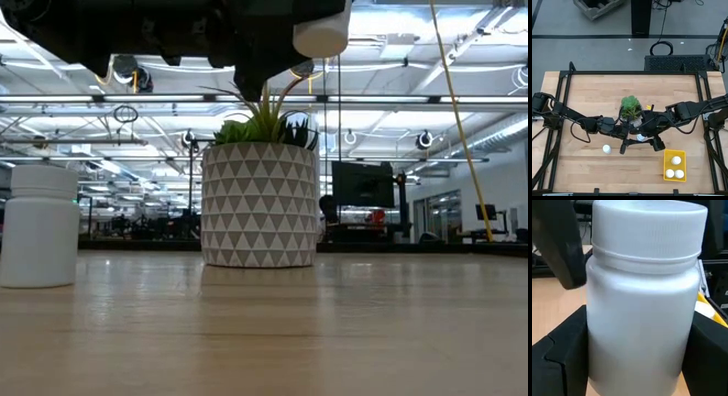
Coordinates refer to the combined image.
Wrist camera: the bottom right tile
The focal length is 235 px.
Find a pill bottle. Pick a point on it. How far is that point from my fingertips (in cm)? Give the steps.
Where the fingertips would meet: at (628, 311), depth ≈ 11.0 cm
Pill bottle: at (643, 297), depth ≈ 6.6 cm
Forward = object depth - fingertip depth = 6.6 - 11.0 = -4.4 cm
Right of the fingertips ≈ 0.0 cm
Down from the fingertips ≈ -1.2 cm
Straight-line distance = sqrt(forward^2 + right^2 + down^2) = sqrt((-4.4)^2 + 0.0^2 + (-1.2)^2) = 4.6 cm
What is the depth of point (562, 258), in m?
0.064
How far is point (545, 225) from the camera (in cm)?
6.1
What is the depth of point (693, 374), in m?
0.082
